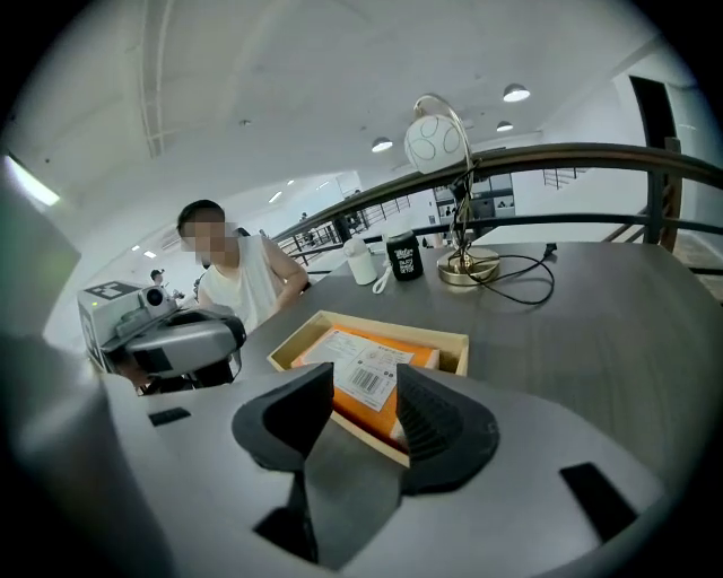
Operator: Tell me how far into the scene the spot at pixel (288, 387) sits, measured from the camera. Round it.
Robot: 0.06 metres
Operator: Tell me how far into the scene the spot at pixel (381, 269) sits, measured from the camera. Round it.
Robot: 0.56 metres
Operator: Tell me how far into the scene the spot at pixel (482, 358) sits, measured from the camera. Round it.
Robot: 0.19 metres
Operator: Tell me how far into the scene the spot at pixel (394, 193) sits, measured from the camera. Round it.
Robot: 0.64 metres
Operator: Tell me how far into the scene the spot at pixel (364, 434) sits, measured from the camera. Round it.
Robot: 0.10 metres
